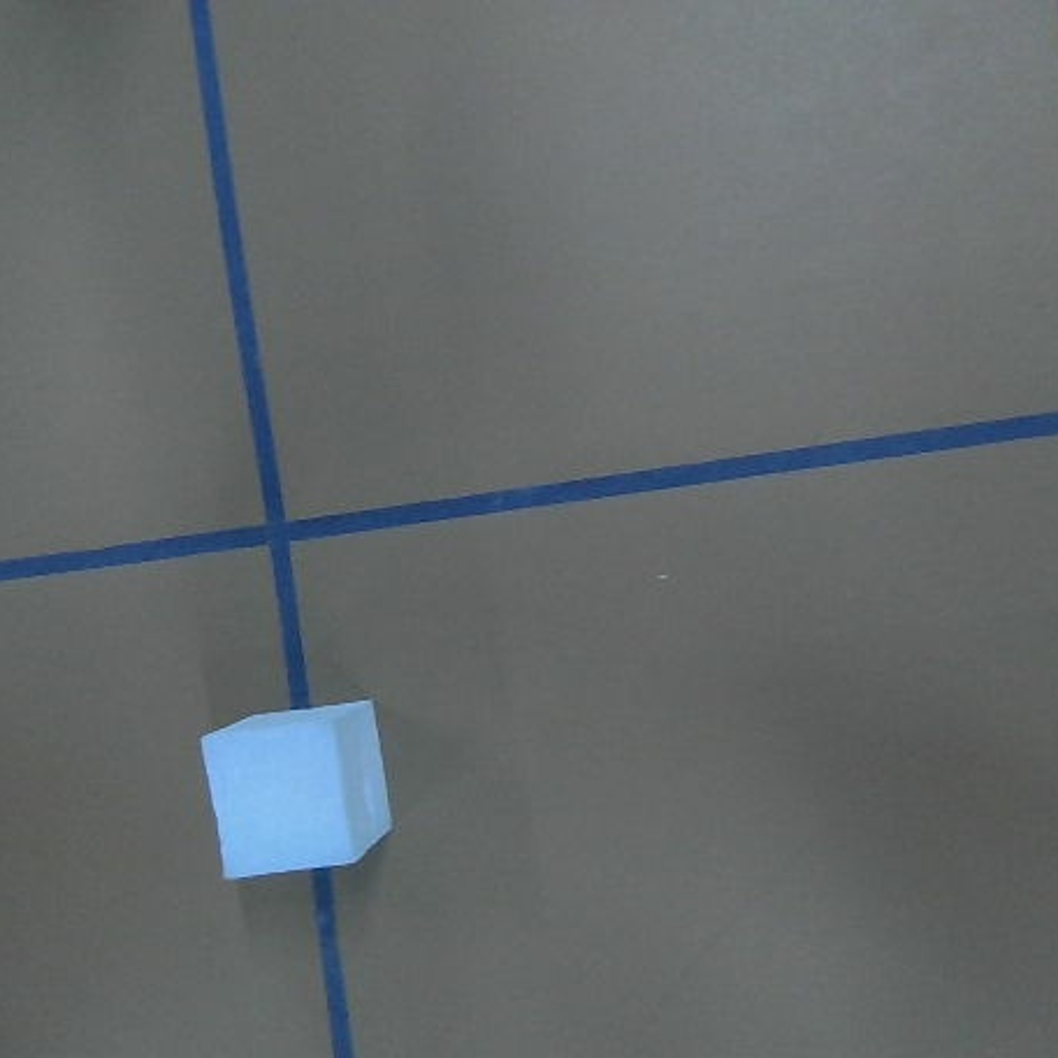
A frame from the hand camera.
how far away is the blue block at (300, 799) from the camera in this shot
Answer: 446 mm
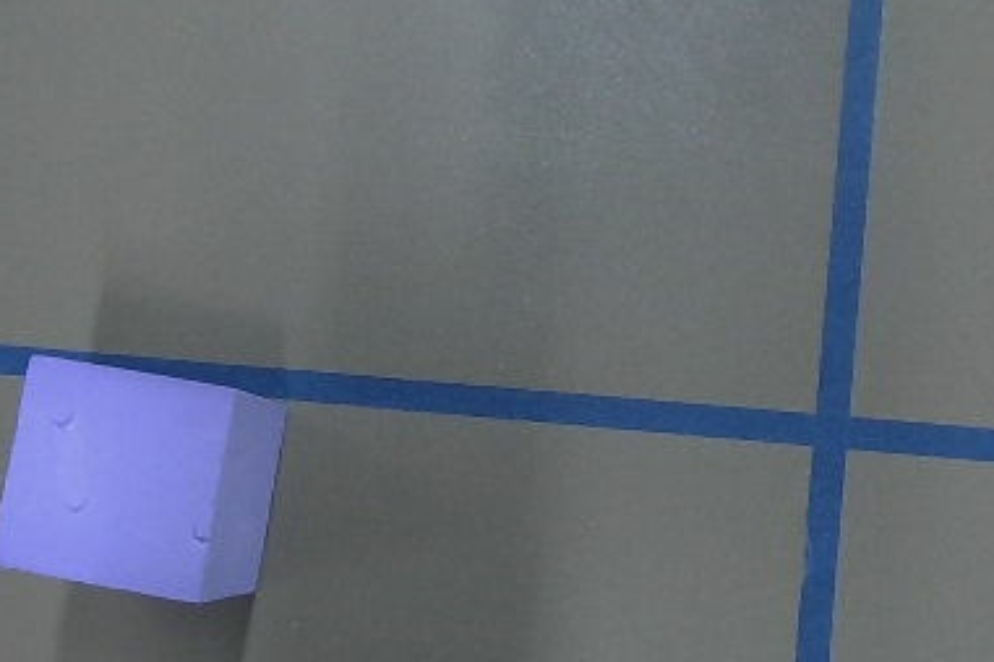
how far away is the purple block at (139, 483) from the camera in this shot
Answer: 334 mm
